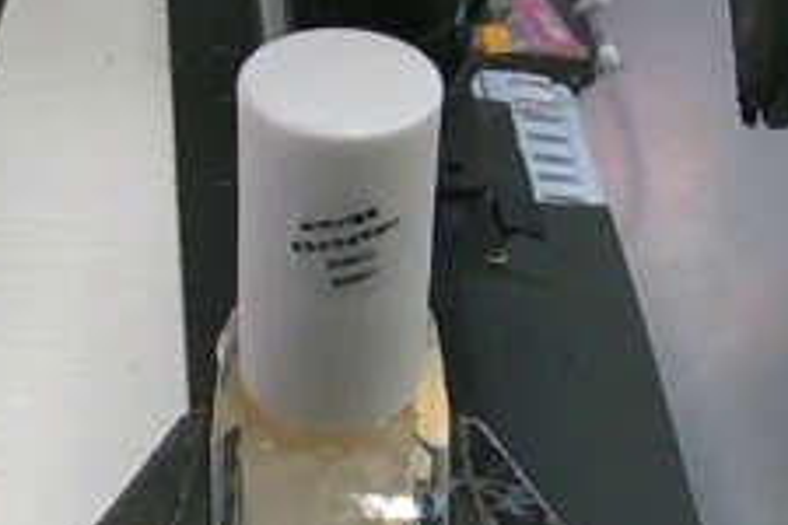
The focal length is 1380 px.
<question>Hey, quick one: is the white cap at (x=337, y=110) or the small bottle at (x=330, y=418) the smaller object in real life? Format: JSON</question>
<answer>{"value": "white cap"}</answer>
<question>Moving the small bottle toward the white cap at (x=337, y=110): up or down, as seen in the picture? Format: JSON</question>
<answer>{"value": "up"}</answer>
